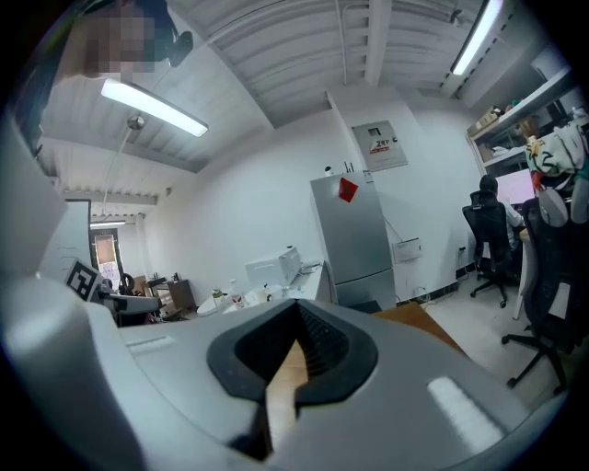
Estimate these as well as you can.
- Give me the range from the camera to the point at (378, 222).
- It's 1.0 metres away.
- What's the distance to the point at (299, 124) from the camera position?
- About 1.7 metres.
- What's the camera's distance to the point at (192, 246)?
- That's 2.4 metres.
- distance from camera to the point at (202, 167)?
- Looks like 2.2 metres.
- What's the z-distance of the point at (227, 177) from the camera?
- I'd estimate 2.1 metres.
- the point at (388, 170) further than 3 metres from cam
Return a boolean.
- false
